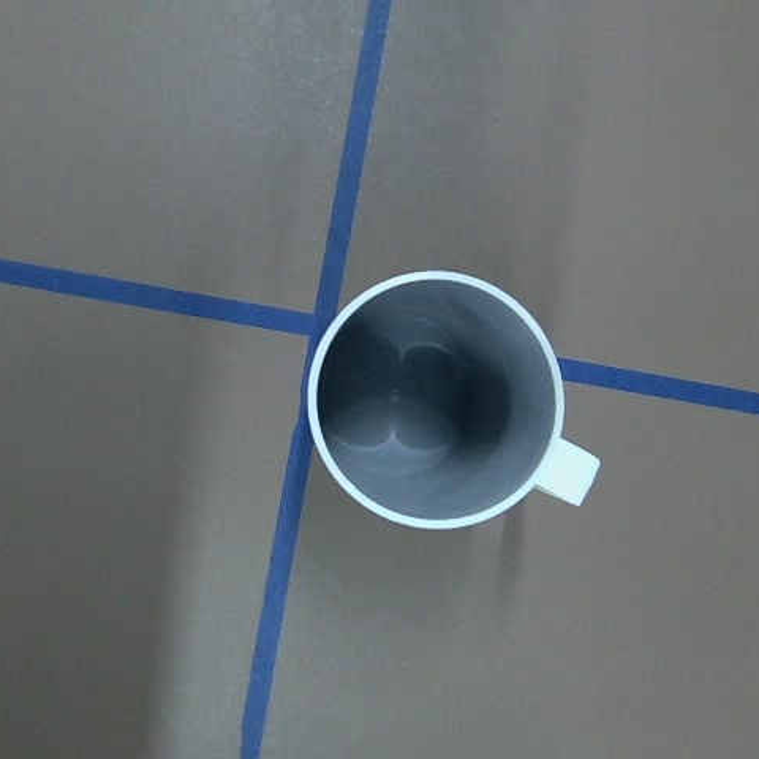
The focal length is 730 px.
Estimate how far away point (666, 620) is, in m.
0.34
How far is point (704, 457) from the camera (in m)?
0.34
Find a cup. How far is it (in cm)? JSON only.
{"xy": [435, 383], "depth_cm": 32.3}
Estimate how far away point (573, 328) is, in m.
0.33
